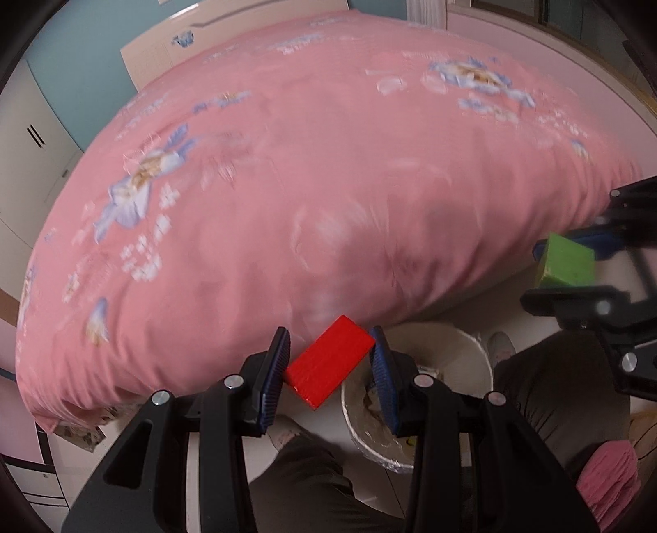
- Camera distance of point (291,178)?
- I'd estimate 7.4 in.
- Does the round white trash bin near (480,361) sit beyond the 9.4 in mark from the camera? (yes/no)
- yes
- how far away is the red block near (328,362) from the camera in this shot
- I'd say 3.8 in.
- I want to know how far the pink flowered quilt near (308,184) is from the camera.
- Depth: 7.0 in.
